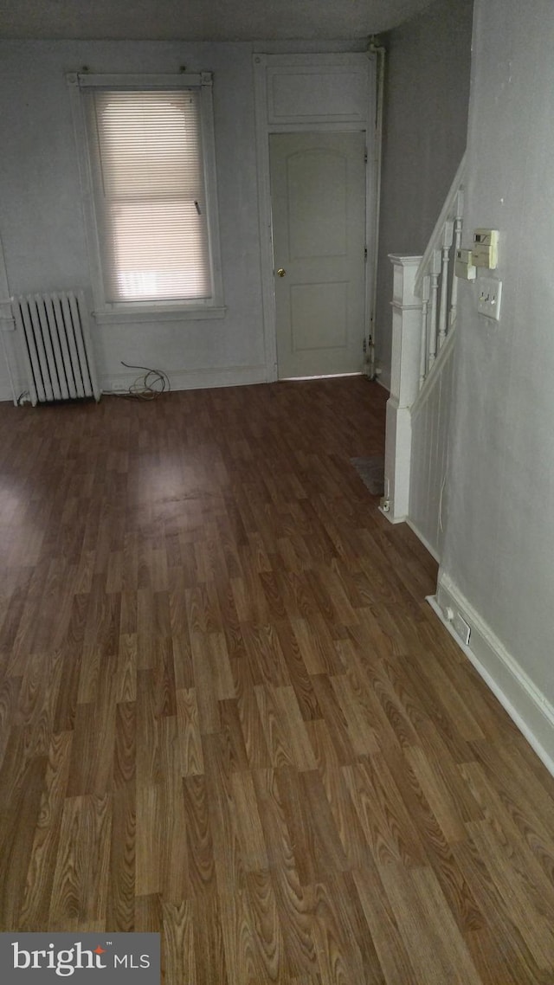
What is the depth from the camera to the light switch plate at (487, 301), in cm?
225.2
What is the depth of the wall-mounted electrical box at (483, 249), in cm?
222.5
